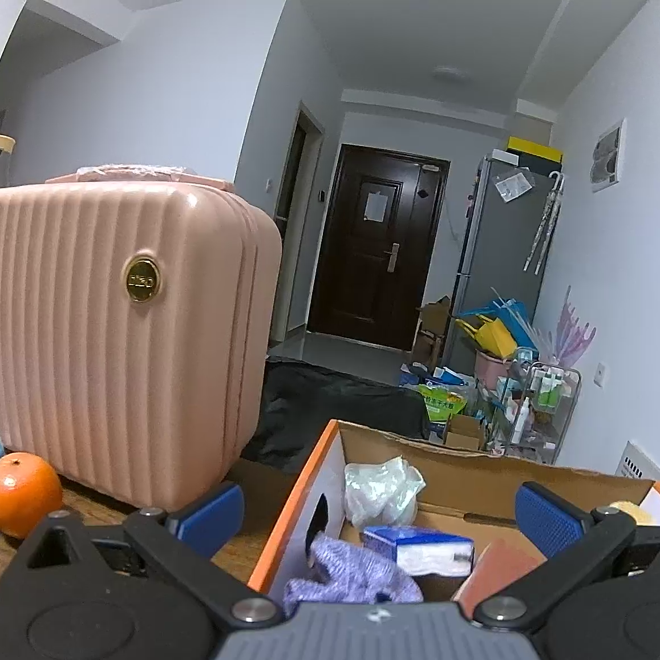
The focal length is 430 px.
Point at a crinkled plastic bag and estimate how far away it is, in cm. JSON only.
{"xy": [381, 493], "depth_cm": 30.4}
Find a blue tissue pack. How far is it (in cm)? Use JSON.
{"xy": [422, 552], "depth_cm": 23.9}
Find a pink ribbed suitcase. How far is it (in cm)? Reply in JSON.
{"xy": [112, 310], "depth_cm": 22.3}
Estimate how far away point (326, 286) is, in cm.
453.9
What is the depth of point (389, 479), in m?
0.314
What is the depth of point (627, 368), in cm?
134.7
